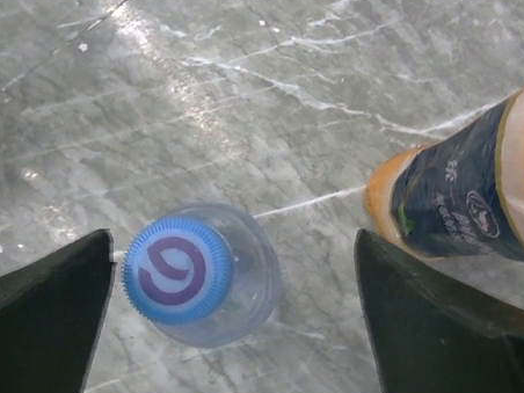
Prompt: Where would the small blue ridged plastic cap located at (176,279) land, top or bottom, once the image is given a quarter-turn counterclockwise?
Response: bottom

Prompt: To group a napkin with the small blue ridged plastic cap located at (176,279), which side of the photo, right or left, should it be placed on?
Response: left

